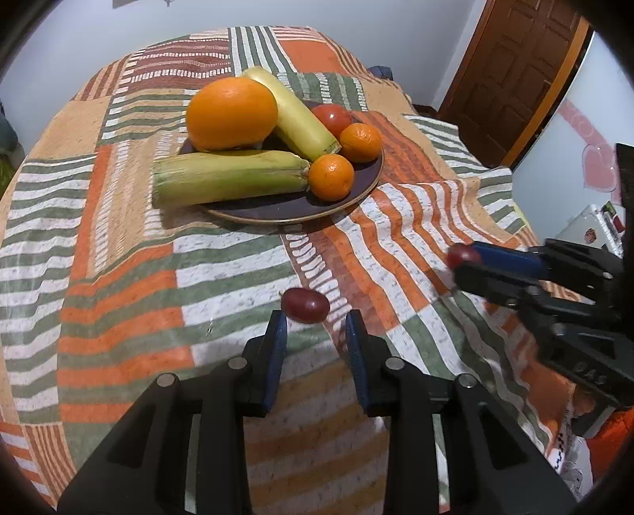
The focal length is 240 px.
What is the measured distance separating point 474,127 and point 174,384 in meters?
2.222

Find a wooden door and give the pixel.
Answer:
(511, 75)

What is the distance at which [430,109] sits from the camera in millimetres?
1770

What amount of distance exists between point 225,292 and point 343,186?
0.105 m

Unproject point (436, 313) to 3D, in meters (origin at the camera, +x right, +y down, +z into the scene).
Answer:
(0.077, 0.038, 0.142)

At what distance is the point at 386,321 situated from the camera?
0.139 meters

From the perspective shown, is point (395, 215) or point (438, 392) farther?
point (395, 215)

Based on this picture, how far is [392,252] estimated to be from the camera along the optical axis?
169 mm

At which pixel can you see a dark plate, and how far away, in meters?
(273, 212), 0.167 meters

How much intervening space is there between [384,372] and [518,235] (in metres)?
0.249

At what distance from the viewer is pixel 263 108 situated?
5.27 inches

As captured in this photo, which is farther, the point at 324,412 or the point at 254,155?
the point at 254,155

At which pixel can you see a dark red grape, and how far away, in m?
[306, 305], 0.130 m

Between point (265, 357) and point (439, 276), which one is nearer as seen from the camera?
point (265, 357)

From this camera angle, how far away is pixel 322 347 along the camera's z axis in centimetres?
12.8

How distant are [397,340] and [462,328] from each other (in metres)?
0.050

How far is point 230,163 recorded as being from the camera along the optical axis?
143 mm

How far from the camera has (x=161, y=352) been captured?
10.9cm

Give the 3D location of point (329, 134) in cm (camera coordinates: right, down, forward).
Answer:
(0.9, -9.8, 18.0)

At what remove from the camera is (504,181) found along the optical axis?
0.844 ft
